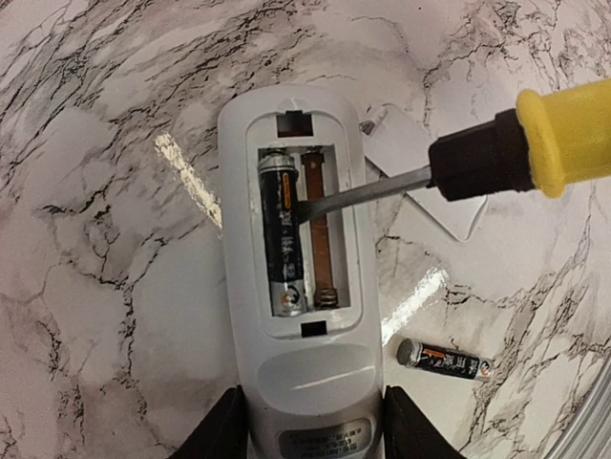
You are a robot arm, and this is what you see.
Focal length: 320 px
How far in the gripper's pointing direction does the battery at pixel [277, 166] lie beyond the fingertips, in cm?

Approx. 2.2 cm.

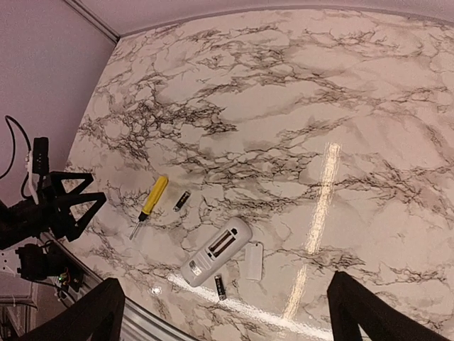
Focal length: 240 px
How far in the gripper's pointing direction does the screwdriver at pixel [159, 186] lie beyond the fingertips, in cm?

Approx. 33.5 cm.

